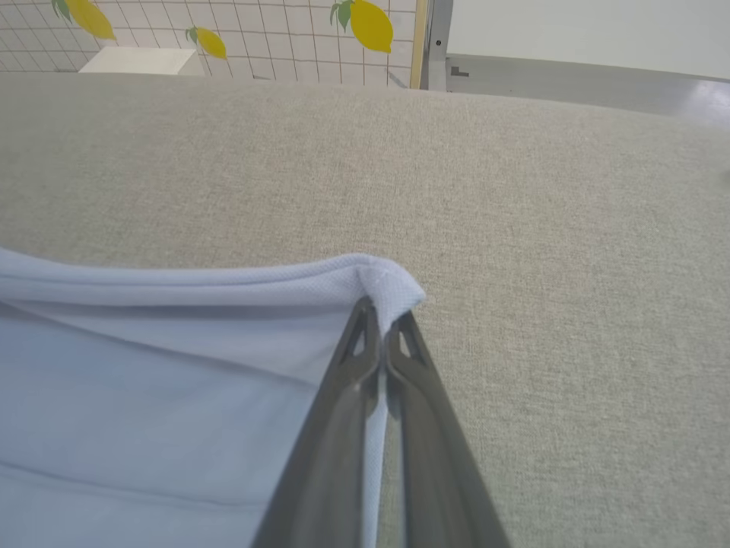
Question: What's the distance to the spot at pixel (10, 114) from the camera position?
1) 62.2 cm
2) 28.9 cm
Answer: 2

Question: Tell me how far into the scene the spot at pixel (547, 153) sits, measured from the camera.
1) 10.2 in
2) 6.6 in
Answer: 1

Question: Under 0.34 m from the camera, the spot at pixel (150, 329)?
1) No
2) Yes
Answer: 2

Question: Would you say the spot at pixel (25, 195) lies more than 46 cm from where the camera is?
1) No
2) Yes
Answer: 1

